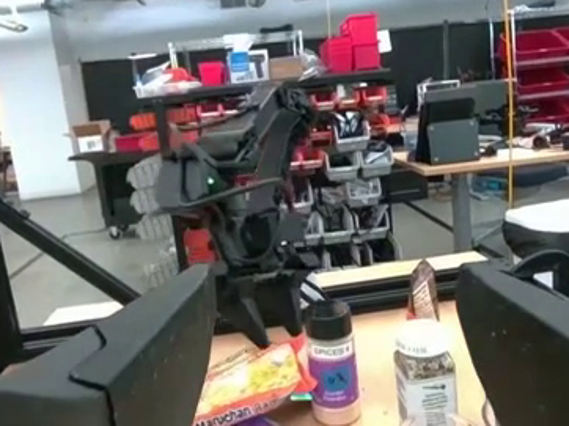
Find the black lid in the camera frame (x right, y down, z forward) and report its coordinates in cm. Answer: [4.2, 11.3, 46.8]
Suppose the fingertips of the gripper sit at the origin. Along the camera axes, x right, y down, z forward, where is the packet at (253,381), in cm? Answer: [-4.2, 16.5, 39.4]
